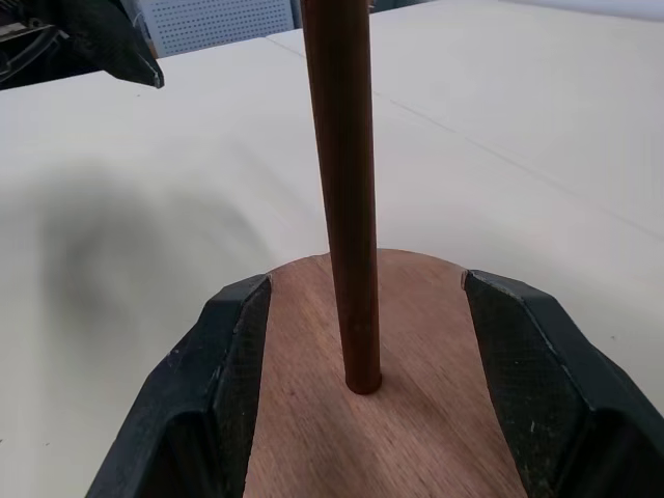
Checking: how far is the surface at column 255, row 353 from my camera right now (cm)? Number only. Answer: 8.1
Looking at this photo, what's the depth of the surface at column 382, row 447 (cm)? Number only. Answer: 10.3
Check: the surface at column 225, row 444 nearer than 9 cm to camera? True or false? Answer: True
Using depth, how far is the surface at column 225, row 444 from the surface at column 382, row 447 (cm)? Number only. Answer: 5.4
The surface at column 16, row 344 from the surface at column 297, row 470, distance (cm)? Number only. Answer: 16.0
